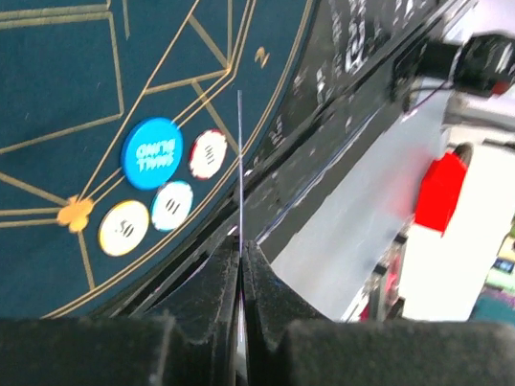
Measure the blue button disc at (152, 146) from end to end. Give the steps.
True size ≈ 5.1 cm
Endpoints: (152, 118), (152, 189)
Size in pixels = 189 - 118 = 71 px
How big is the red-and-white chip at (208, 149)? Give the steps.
True size ≈ 4.1 cm
Endpoints: (200, 178), (215, 129)
Size in pixels = √((215 - 200)² + (178 - 129)²) = 51 px
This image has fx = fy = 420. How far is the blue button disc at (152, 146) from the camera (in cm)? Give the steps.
Distance = focal length × true size / size in pixels = 420 × 5.1 / 71 = 30.2 cm
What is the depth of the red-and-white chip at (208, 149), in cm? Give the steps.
Distance = focal length × true size / size in pixels = 420 × 4.1 / 51 = 33.8 cm
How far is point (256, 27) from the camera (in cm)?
33.2
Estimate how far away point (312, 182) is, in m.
0.523
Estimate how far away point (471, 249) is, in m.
2.612
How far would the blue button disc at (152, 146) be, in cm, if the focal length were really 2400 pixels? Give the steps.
Distance = focal length × true size / size in pixels = 2400 × 5.1 / 71 = 172.4 cm
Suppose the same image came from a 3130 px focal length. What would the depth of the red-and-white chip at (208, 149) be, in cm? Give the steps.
Distance = focal length × true size / size in pixels = 3130 × 4.1 / 51 = 251.6 cm
